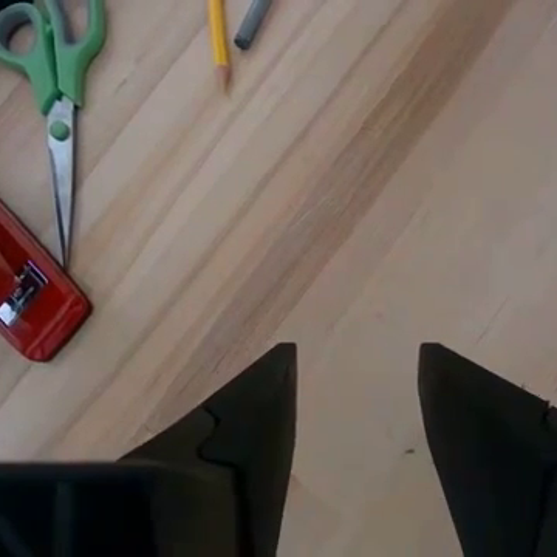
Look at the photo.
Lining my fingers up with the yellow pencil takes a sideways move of 66 millimeters left.
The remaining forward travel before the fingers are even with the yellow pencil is 203 millimeters.
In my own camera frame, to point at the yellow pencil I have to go up.
